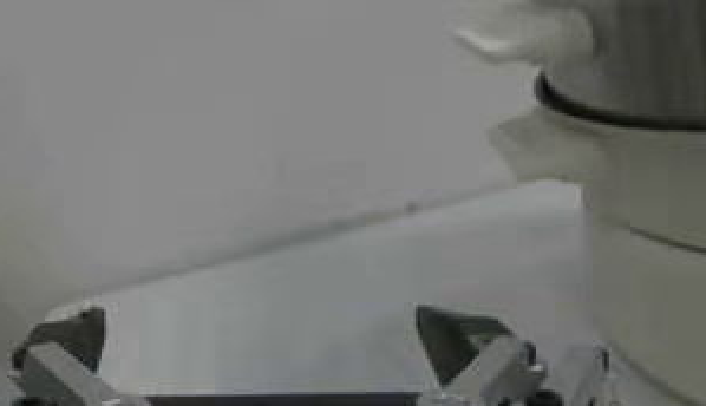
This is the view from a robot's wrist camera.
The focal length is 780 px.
Q: How far is the spot at (433, 123) located from the spot at (402, 29)? (in meters) Format: JSON
A: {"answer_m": 0.090}
Q: How far is the spot at (511, 274) located from the spot at (265, 97)? (in meters) Format: JSON
A: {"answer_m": 0.263}
Q: How far is the spot at (362, 277) located from the spot at (64, 190)? (in meters) Format: JSON
A: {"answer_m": 0.295}
Q: Who is nearer to the camera, the spot at (64, 190) or the spot at (631, 289)? Format: JSON
A: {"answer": "spot at (631, 289)"}
Q: I want to know how far the spot at (511, 274) is from the camera. (in meters) Format: JSON
A: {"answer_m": 0.571}
Q: Report the depth value at the spot at (265, 97). (in meters) Format: JSON
A: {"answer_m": 0.690}
Q: I want to know how far the spot at (362, 277) is from the camera. (in meters) Format: JSON
A: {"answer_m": 0.620}
